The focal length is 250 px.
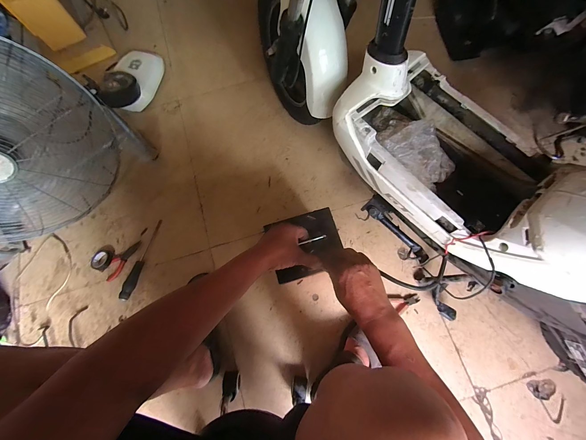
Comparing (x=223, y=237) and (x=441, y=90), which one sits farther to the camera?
(x=223, y=237)

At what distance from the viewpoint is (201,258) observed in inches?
30.68

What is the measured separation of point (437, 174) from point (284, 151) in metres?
0.495

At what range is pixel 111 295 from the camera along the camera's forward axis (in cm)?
73.8

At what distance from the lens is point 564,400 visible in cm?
65.7

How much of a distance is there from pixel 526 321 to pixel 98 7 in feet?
6.449

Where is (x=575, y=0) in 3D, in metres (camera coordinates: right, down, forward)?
(0.805, -0.626, 0.708)

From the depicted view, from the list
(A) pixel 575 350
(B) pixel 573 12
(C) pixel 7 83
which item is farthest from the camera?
(B) pixel 573 12

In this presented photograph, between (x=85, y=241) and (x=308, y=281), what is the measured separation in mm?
719

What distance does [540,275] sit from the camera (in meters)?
0.385

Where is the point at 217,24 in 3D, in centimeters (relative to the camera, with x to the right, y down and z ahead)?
(-32.1, -83.6, 106.3)

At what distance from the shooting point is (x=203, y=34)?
105.4cm

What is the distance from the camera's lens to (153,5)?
3.709 feet

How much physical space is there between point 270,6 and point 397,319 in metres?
0.862

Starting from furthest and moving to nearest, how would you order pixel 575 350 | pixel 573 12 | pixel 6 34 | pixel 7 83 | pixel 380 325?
pixel 6 34, pixel 573 12, pixel 7 83, pixel 575 350, pixel 380 325

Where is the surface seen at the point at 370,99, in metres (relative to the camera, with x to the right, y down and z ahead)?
(0.159, -0.247, 0.508)

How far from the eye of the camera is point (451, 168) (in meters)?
0.573

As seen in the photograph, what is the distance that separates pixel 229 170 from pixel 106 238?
44.3 cm

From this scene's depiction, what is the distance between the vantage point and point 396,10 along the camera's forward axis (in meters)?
0.401

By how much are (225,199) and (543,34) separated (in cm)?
115.5

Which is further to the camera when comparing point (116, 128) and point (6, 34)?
point (6, 34)

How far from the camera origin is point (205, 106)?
3.064ft
